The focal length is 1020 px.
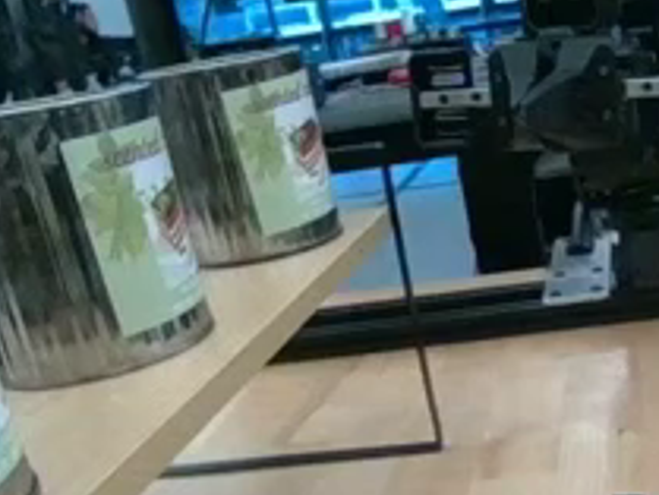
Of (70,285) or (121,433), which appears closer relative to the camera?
(121,433)

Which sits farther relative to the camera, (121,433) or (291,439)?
(291,439)

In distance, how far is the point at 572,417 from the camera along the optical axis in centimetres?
58.4

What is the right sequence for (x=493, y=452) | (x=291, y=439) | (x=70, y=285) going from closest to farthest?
(x=70, y=285)
(x=493, y=452)
(x=291, y=439)

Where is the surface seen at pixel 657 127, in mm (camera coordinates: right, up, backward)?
(186, 69, -565)

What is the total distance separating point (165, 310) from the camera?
1.209 feet

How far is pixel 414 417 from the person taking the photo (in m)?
0.639

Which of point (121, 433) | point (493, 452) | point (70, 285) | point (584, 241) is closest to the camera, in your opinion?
point (121, 433)

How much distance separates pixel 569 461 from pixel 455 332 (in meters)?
0.246

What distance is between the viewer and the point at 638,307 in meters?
0.724

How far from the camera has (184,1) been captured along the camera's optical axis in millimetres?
1243

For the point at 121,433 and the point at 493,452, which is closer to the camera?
the point at 121,433

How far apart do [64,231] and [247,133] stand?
0.136m

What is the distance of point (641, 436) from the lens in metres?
0.539

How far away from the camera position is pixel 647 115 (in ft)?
1.866

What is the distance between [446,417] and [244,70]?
0.264 m

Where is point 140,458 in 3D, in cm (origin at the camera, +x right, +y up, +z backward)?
(-5.0, -5.9, -29.4)

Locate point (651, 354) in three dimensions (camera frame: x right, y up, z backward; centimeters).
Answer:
(21.2, -7.0, -65.0)

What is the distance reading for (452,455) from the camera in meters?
0.576

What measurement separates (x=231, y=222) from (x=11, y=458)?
221mm

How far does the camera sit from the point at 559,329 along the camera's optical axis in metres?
0.740

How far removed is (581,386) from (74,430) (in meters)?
0.390

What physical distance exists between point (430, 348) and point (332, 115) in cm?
48.2
